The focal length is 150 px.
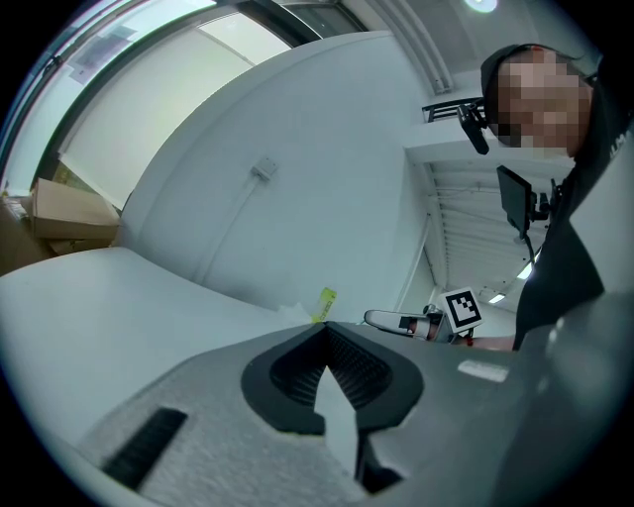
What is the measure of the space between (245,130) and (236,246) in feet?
1.620

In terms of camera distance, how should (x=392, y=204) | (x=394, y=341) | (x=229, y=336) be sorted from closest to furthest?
(x=394, y=341)
(x=229, y=336)
(x=392, y=204)

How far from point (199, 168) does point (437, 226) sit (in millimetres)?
2794

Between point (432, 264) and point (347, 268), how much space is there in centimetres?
328.7

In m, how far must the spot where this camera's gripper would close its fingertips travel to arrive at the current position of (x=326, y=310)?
0.530

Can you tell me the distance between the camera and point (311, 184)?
723mm

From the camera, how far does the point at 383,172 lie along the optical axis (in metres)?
1.058

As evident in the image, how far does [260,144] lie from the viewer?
0.536 meters

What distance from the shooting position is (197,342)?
21.7 centimetres

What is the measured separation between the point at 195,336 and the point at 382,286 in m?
1.460

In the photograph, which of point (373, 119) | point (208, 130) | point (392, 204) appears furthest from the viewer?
point (392, 204)

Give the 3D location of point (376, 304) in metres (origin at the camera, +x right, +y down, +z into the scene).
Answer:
(0.578, 0.529, 1.392)

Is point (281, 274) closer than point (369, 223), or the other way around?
point (281, 274)

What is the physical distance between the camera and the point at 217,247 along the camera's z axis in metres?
0.532

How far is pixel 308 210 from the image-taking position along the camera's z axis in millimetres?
745

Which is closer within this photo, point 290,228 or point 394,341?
point 394,341

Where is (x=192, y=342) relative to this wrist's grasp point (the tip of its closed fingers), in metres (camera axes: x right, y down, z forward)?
(-0.247, 0.119, 0.098)

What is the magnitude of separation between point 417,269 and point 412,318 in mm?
2835

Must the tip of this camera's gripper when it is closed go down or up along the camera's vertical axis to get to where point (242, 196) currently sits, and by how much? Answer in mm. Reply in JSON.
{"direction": "up", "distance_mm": 278}

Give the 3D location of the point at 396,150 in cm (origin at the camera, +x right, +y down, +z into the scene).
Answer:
(71.3, -93.4, 112.8)

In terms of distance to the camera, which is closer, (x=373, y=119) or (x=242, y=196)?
(x=242, y=196)

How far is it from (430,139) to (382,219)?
0.979 m

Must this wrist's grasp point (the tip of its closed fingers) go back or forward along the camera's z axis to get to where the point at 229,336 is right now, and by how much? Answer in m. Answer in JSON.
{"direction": "forward", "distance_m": 0.183}

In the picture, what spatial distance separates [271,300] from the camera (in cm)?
71.8

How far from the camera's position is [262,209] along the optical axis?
24.06 inches

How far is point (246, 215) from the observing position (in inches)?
22.75

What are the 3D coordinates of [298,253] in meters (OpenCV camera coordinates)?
(-0.103, 0.007, 0.760)
